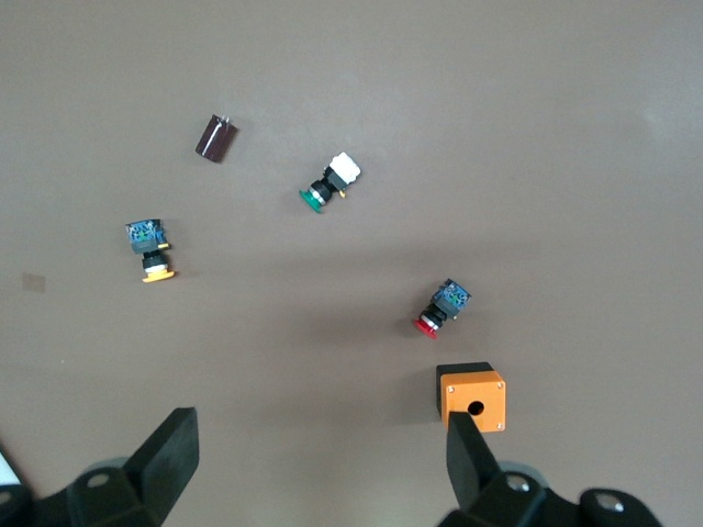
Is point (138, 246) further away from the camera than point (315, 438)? No.
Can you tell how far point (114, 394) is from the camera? That's 60.0 cm.
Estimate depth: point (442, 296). It's 55.5 cm away.
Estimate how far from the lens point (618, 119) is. Its depth is about 54.1 cm.
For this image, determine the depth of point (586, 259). Roughly 57.5 cm.
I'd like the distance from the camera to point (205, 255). I'd estimate 56.5 cm.
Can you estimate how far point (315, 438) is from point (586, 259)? That's roughly 45.6 cm.
